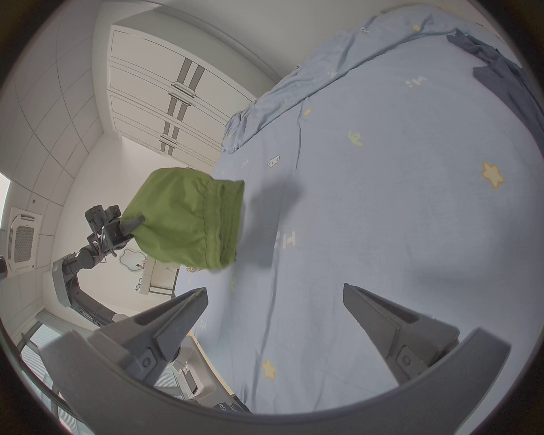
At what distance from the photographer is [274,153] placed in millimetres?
433

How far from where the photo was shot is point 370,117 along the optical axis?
8.39 inches

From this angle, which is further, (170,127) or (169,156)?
(169,156)

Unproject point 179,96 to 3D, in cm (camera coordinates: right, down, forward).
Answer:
(-81.9, -108.1, 92.6)

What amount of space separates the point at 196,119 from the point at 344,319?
1.741 metres

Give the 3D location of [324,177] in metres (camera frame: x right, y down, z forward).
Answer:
(0.098, -0.073, 0.255)

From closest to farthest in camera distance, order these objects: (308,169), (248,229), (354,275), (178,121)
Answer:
1. (354,275)
2. (308,169)
3. (248,229)
4. (178,121)

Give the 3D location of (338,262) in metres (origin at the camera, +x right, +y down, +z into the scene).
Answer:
(0.092, 0.061, 0.185)

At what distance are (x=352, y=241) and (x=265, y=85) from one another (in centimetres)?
150.7

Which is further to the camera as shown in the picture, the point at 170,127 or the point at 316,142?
the point at 170,127

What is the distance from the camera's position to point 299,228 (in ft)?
0.847

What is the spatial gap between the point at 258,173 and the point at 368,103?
357 millimetres

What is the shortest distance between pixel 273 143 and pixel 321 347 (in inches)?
21.04

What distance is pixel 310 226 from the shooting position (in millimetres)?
242

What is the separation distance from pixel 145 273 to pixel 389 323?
3.556m

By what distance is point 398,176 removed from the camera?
0.155 meters

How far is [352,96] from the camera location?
0.263m

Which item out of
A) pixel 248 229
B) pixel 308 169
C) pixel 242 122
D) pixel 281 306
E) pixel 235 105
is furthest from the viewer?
pixel 235 105

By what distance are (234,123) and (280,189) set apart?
842 millimetres

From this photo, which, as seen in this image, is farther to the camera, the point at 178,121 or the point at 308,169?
the point at 178,121

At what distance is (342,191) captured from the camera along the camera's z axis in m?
0.218

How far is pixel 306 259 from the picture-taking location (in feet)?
0.736

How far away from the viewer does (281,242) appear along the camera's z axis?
10.93 inches
